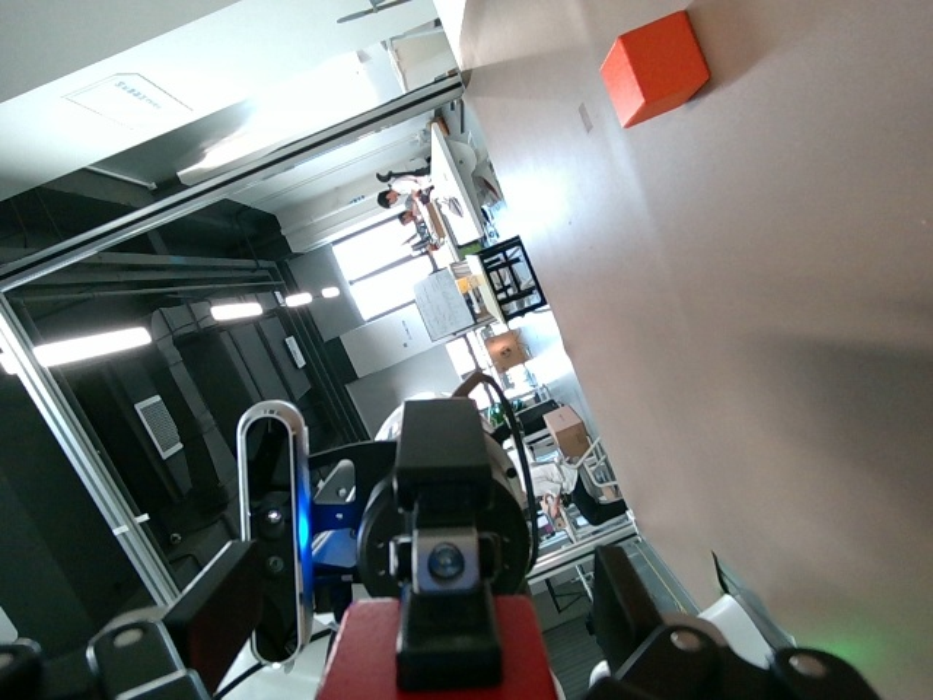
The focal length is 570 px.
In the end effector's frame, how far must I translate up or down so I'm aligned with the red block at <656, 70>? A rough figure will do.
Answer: The gripper should go 22 cm up.
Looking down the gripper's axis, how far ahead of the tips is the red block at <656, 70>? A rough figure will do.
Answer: Approx. 24 cm.
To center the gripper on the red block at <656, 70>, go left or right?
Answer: Looks like right.
